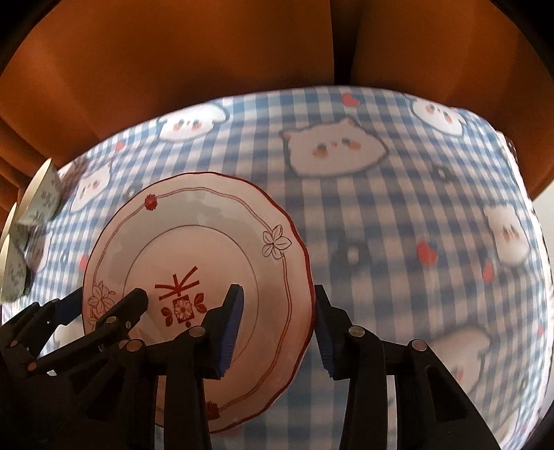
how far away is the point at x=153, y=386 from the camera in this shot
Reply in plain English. From the lens, the point at x=153, y=386 is about 5.4 centimetres away.
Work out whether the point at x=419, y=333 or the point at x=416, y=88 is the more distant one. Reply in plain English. Between the point at x=419, y=333 and the point at x=416, y=88, the one lying at greater depth is the point at x=416, y=88.
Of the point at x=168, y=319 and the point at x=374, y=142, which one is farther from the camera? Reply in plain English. As for the point at x=374, y=142 and the point at x=168, y=319, the farther away is the point at x=374, y=142.
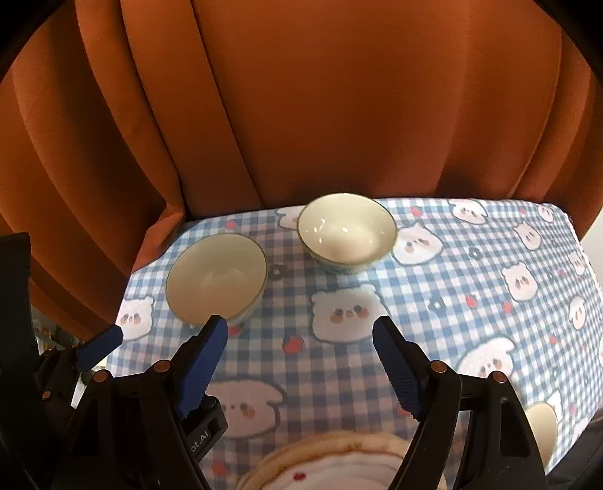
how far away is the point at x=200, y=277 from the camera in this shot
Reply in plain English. From the lens, the point at x=200, y=277 is about 28.1 centimetres away.
